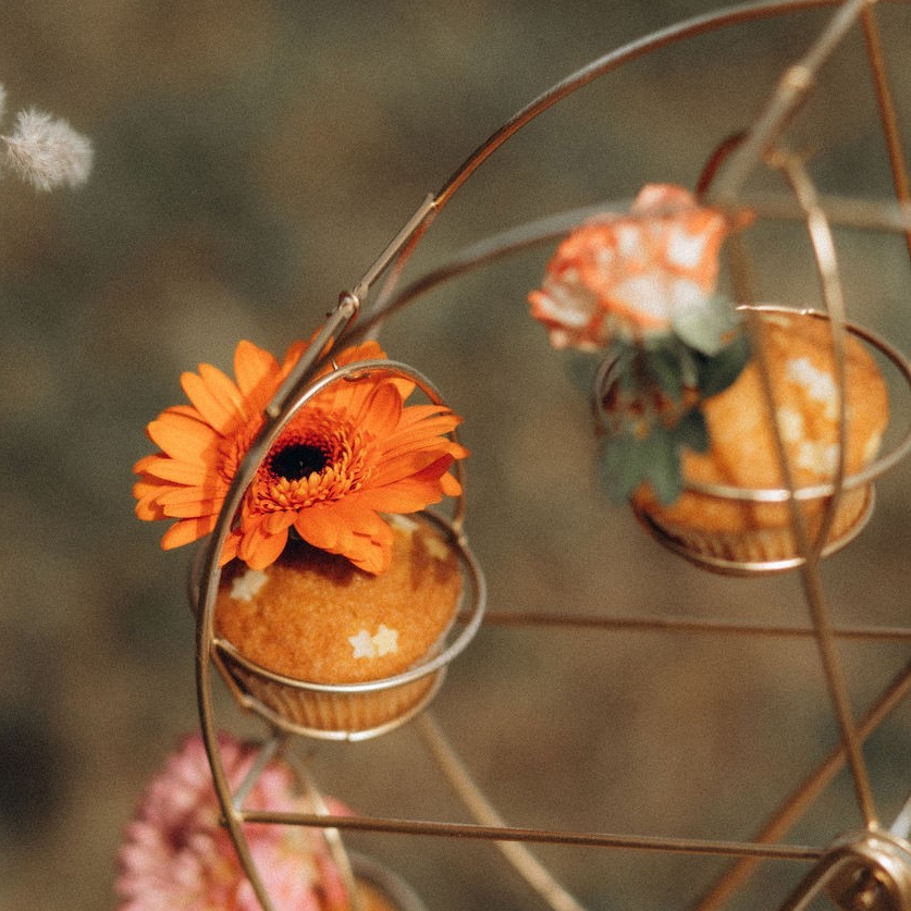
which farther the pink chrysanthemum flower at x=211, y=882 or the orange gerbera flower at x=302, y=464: the pink chrysanthemum flower
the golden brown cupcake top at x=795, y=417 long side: 2.4 in
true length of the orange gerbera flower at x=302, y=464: 3.0 in
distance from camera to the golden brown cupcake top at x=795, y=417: 20.3 in
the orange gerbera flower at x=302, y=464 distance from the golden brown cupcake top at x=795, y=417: 4.7 in
